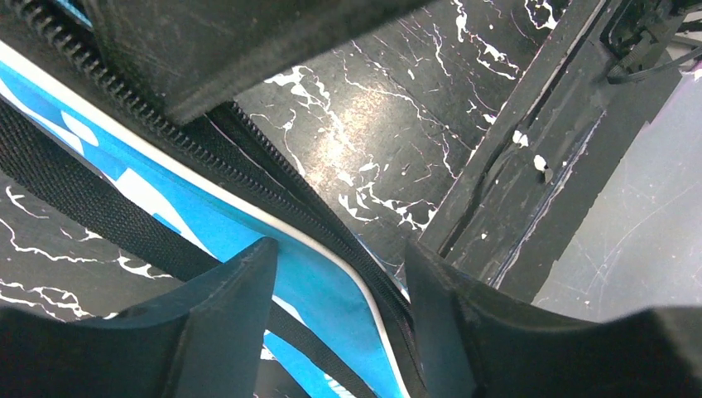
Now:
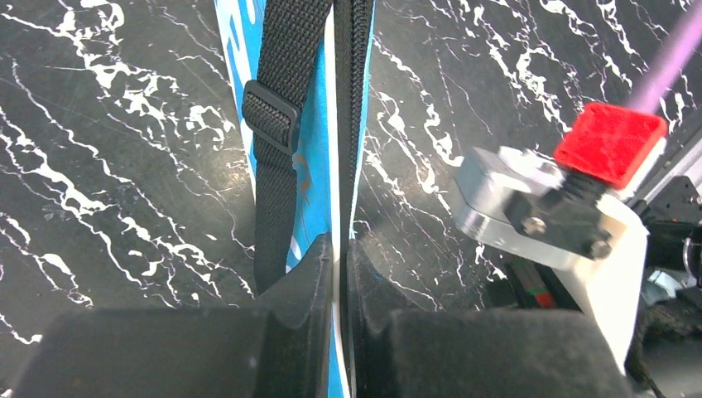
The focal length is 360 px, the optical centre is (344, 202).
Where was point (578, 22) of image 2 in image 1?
out of view
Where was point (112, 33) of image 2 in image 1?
out of view
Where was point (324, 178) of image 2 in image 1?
moved
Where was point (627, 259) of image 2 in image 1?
moved
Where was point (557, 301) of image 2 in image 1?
moved
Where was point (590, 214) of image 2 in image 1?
moved
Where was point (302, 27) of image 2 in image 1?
moved
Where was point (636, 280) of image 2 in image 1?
moved
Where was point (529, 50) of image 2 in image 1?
out of view
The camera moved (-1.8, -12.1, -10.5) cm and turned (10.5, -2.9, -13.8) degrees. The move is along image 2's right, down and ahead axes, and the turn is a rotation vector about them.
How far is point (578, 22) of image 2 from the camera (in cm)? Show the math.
Same point in image 1: out of view, so can't triangulate
Depth ≈ 42.8 cm
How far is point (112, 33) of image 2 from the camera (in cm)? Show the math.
Same point in image 1: out of view, so can't triangulate
Depth ≈ 31.9 cm
